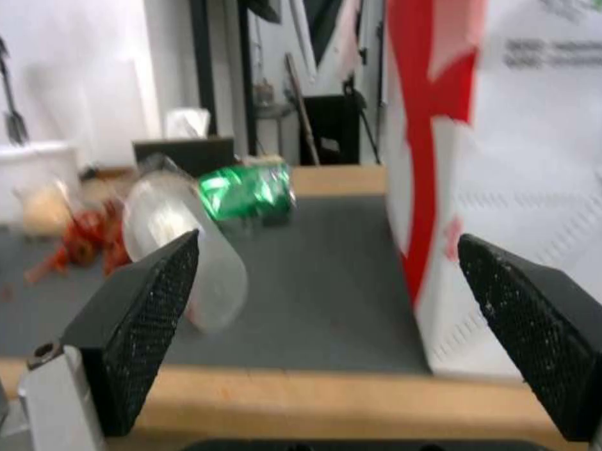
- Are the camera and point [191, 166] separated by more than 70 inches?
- No
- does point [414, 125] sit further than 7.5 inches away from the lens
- Yes
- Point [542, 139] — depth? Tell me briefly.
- About 6.8 inches from the camera.
